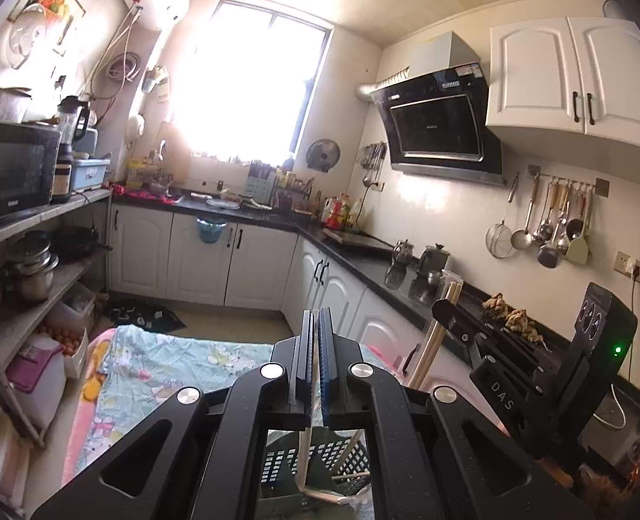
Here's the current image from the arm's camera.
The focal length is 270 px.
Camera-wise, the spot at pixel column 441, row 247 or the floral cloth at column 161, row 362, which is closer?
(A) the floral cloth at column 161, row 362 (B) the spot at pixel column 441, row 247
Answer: A
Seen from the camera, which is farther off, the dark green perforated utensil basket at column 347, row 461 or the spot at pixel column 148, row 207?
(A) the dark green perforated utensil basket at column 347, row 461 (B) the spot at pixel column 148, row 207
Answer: B
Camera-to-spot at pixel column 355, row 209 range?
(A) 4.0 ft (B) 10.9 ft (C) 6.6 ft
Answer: C
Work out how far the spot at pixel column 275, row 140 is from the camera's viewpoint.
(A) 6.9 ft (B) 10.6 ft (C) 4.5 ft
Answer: A
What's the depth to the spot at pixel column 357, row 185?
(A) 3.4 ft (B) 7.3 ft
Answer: B
